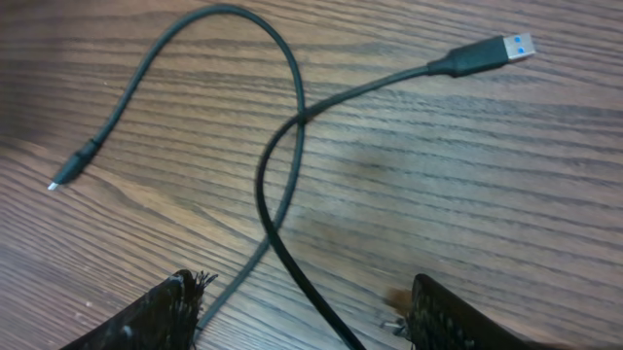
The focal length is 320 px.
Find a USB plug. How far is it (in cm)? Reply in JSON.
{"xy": [483, 56], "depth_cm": 15.7}
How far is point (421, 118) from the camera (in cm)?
16.8
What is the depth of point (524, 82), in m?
0.16
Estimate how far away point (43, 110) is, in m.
0.22
